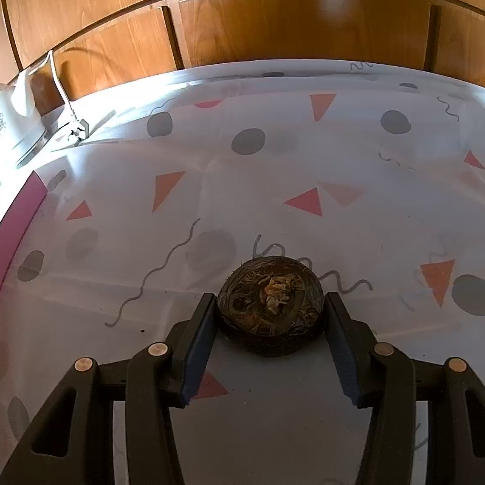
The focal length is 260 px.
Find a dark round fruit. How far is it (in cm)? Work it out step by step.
Location: (271, 305)
Edge pixels: (218, 309), (323, 303)
Span in the image = sqrt((323 - 218)**2 + (309 - 303)**2) = 105 px
Physical span ~ 4.5 cm
Distance = focal length * physical span / span in the image = 260 * 4.5 / 105 = 11.1 cm
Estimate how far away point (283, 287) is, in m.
0.11
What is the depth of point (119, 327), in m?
0.12
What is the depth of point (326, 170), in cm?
18.7
